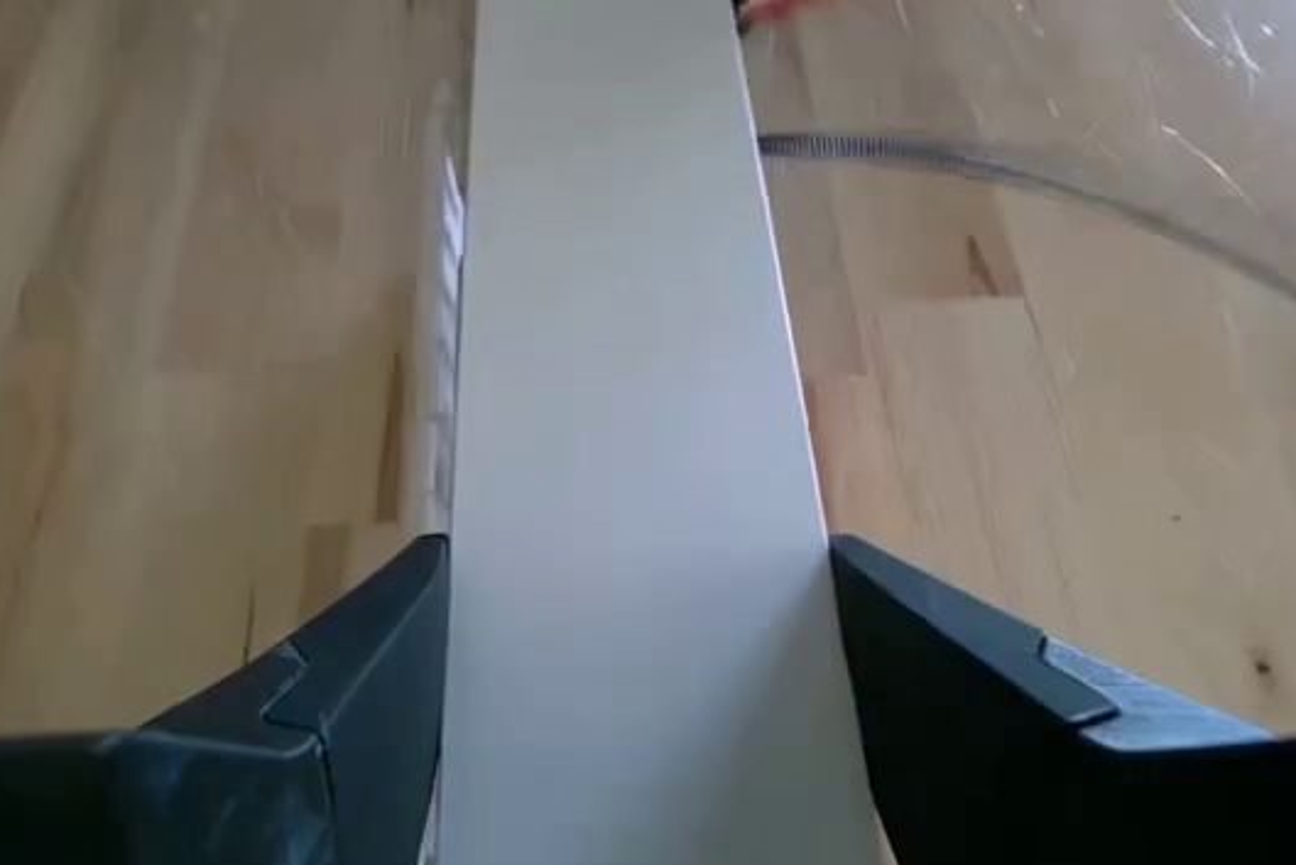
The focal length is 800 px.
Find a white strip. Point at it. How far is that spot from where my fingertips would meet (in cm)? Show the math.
Where the fingertips would meet: at (652, 579), depth ~ 10.9 cm
White strip: at (652, 755), depth ~ 9.0 cm
Forward = object depth - fingertip depth = 9.0 - 10.9 = -1.9 cm
Right of the fingertips ~ -0.2 cm
Down from the fingertips ~ 1.7 cm
Straight-line distance = sqrt(forward**2 + right**2 + down**2) = sqrt((-1.9)**2 + (-0.2)**2 + 1.7**2) = 2.6 cm
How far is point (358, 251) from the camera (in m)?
0.208
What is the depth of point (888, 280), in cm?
20.0
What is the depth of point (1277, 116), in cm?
22.0
